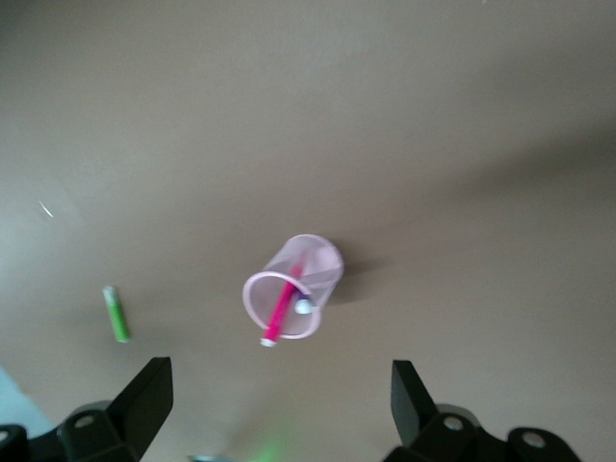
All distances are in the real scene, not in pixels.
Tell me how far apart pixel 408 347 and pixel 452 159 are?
25.8 centimetres

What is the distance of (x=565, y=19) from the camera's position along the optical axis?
29.1cm

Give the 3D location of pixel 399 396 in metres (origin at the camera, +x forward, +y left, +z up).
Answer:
(0.134, -0.032, -0.059)

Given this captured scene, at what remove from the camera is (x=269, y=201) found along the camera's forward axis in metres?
0.47

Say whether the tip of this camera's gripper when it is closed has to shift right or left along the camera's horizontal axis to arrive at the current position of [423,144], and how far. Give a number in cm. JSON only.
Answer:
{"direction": "right", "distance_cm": 12.4}

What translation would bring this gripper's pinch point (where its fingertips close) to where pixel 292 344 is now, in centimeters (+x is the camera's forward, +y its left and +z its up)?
(41.1, 1.7, -11.3)

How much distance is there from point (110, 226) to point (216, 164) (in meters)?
0.26

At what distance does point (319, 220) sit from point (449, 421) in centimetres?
36.0

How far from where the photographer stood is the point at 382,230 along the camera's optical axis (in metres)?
0.43

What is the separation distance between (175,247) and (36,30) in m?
0.34

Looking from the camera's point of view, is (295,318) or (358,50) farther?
(295,318)

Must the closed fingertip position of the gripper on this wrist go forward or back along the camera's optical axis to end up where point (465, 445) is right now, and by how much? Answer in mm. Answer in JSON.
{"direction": "back", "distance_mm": 68}

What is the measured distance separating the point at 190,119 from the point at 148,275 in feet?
0.99

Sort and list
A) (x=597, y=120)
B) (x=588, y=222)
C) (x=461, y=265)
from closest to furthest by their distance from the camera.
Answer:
1. (x=597, y=120)
2. (x=588, y=222)
3. (x=461, y=265)

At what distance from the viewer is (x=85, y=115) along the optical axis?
525mm

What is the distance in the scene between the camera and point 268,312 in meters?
0.44

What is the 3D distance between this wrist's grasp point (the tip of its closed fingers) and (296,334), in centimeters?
26.8

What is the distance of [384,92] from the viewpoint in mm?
364

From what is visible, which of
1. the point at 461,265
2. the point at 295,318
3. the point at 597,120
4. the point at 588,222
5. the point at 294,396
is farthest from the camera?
the point at 294,396

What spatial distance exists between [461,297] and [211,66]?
0.39 metres

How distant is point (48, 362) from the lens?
0.95 m

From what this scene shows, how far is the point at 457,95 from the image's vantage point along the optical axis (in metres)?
0.34

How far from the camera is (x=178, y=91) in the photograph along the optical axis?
450mm

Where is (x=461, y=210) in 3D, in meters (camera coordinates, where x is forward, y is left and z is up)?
(0.387, -0.157, 0.023)

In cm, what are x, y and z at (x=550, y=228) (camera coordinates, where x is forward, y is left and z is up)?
(36.2, -23.5, 0.4)

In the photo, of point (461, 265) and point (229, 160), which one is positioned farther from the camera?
point (229, 160)

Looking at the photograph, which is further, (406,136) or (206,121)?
(206,121)
